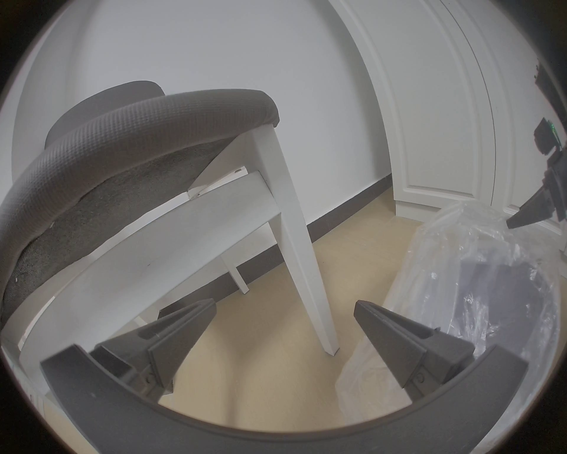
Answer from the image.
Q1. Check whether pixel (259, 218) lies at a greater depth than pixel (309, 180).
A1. No

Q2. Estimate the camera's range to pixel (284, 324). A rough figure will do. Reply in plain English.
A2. From the lens, pixel (284, 324) is about 38 centimeters away.

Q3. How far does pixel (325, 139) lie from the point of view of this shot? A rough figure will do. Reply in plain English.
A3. The photo places pixel (325, 139) at a depth of 60 centimeters.

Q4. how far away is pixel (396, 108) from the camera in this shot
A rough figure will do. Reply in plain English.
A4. Measured from the camera, pixel (396, 108) is 37 centimeters away.

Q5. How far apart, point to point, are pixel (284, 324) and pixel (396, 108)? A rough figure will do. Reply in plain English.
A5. The distance separating pixel (284, 324) and pixel (396, 108) is roughly 80 centimeters.

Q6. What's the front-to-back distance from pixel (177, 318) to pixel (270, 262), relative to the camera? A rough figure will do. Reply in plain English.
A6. From the viewpoint, pixel (270, 262) is farther than pixel (177, 318) by approximately 55 centimeters.

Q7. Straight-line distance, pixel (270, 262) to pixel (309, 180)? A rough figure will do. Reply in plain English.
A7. From pixel (270, 262) to pixel (309, 180) it is 37 centimeters.

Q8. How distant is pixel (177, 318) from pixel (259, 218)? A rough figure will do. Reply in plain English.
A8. The estimated distance from pixel (177, 318) to pixel (259, 218) is 8 centimeters.

